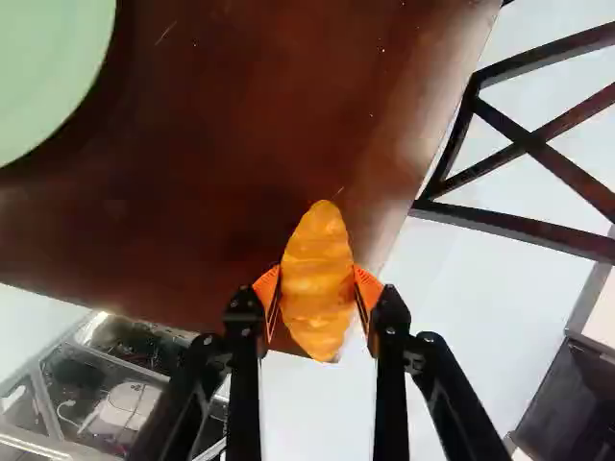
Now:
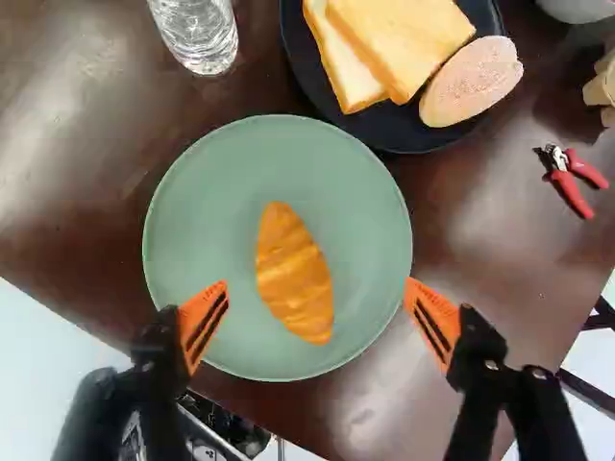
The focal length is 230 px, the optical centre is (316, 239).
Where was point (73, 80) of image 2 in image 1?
out of view
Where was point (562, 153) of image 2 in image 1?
out of view
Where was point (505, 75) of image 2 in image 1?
out of view
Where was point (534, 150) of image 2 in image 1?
out of view
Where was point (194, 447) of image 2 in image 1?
[117, 385]
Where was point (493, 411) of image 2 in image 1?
on the gripper
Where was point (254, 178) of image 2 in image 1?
out of view
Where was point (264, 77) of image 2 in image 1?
out of view
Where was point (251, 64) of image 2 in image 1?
out of view
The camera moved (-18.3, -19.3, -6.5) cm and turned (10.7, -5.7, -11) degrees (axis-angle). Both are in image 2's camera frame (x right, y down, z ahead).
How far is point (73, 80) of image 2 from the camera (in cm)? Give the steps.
Same point in image 1: out of view, so can't triangulate
Depth by eye ≈ 19.6 cm
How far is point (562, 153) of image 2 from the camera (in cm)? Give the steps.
Same point in image 1: out of view, so can't triangulate
Depth by eye ≈ 29.3 cm
